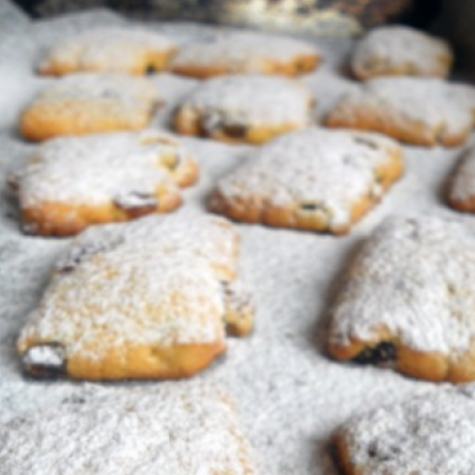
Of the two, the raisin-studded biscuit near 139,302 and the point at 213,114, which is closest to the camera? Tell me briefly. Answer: That's the raisin-studded biscuit near 139,302.
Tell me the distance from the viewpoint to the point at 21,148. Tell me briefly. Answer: Estimated at 419mm.
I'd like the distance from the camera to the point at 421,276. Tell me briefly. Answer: Roughly 317mm.
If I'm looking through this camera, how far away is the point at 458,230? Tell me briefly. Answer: 339mm from the camera.
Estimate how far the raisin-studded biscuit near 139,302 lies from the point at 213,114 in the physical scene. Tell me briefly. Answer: ~143mm
